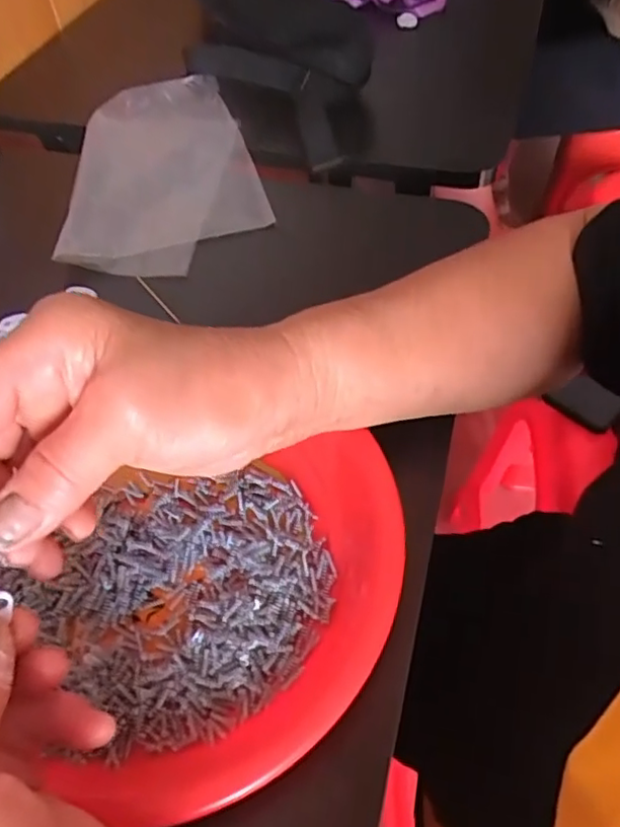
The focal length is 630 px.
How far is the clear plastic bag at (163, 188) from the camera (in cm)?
49.0
